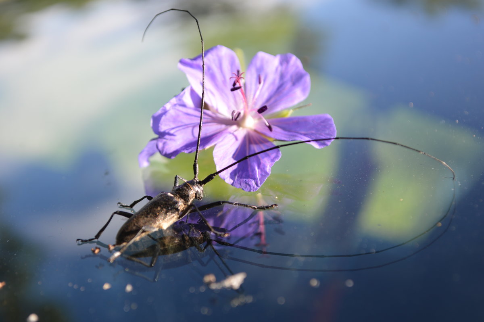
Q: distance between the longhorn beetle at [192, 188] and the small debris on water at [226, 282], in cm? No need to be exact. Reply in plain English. roughly 3 cm
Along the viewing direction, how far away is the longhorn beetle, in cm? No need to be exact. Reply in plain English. Maybe 14 cm.
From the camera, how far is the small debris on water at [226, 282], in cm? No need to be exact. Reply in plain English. It's roughly 12 cm from the lens.
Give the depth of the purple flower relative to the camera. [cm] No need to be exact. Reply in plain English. It's roughly 16 cm from the lens.
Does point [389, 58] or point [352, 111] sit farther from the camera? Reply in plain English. It would be point [389, 58].
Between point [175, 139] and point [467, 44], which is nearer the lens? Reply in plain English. Point [175, 139] is in front.
